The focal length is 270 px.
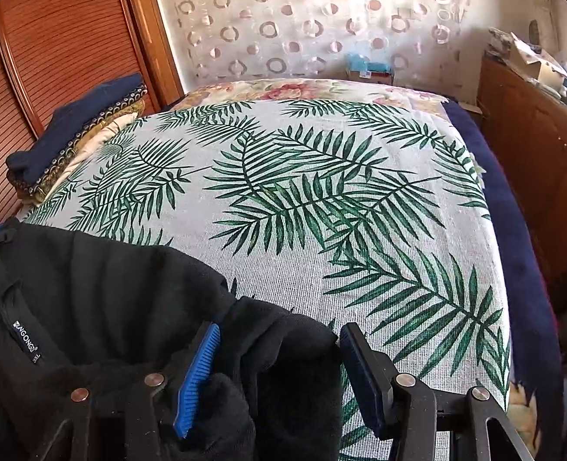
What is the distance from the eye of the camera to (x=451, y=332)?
0.12 meters

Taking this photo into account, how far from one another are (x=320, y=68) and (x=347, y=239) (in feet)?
6.45

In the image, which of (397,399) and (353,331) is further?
(353,331)

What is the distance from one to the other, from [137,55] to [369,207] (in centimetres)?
141.2

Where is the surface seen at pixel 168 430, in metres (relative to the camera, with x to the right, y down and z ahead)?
(-0.029, 0.050, 0.050)

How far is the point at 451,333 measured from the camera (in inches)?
4.56

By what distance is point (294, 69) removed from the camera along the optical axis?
175.8cm

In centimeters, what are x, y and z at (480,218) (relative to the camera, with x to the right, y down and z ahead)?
(15.1, -1.3, 16.7)

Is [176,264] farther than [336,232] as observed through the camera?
No

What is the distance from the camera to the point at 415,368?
10.7 centimetres

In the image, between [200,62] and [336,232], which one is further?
[200,62]

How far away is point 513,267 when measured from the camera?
324mm

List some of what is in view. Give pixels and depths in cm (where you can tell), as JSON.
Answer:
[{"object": "bedspread", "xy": [324, 206], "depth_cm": 19.1}, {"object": "wooden sideboard", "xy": [550, 145]}]

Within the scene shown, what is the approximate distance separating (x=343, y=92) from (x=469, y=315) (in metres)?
1.06

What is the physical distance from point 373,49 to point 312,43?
0.43 meters

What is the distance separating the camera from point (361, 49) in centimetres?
152.4

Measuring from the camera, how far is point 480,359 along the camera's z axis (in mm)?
101

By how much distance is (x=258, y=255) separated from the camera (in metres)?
0.17
